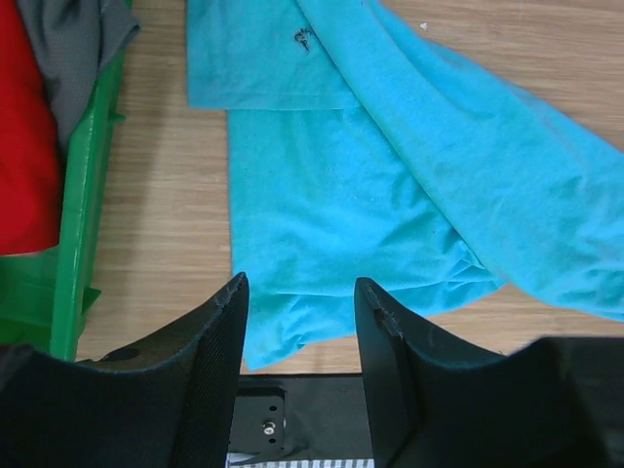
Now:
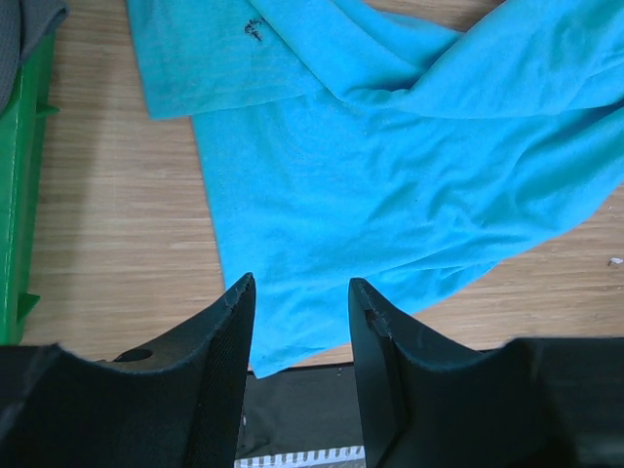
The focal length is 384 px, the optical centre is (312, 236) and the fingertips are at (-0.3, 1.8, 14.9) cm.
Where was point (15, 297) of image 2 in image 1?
[81, 291]
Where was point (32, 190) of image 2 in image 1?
[100, 193]
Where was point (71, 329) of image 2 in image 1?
[126, 323]
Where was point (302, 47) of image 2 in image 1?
[346, 64]
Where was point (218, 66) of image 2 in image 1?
[263, 67]
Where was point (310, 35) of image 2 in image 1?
[355, 55]
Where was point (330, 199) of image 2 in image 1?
[348, 215]
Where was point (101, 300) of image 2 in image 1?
[154, 297]
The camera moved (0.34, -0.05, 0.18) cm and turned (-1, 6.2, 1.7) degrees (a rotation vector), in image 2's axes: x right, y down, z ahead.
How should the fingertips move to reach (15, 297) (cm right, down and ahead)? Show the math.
Match in image 1: (81, 291)
Lens distortion: small
Corrected for the turn = (81, 291) rotated by (1, -6.2, -1.7) degrees = (23, 296)
Parallax in x = 23 - 15 = 8 px, too small to triangulate
Depth by eye ≈ 20.3 cm
Right of the camera ≈ -16.0 cm
Down from the camera ≈ 3.3 cm
Offset = (right, down, depth) - fingertips = (-16.0, 3.3, 20.3) - (-0.3, 1.8, 14.9) = (-15.7, 1.5, 5.4) cm
Between the fingers? no
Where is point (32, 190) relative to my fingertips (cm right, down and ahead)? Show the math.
Match in image 1: (100, 193)
Lens distortion: small
Corrected for the turn = (100, 193) rotated by (1, -6.2, -1.7) degrees = (40, 190)
Parallax in x = 40 - 32 = 8 px, too small to triangulate
Depth by eye ≈ 21.7 cm
Right of the camera ≈ -16.1 cm
Down from the camera ≈ -2.6 cm
Offset = (right, down, depth) - fingertips = (-16.1, -2.6, 21.7) - (-0.3, 1.8, 14.9) = (-15.8, -4.4, 6.8) cm
Between the fingers? no
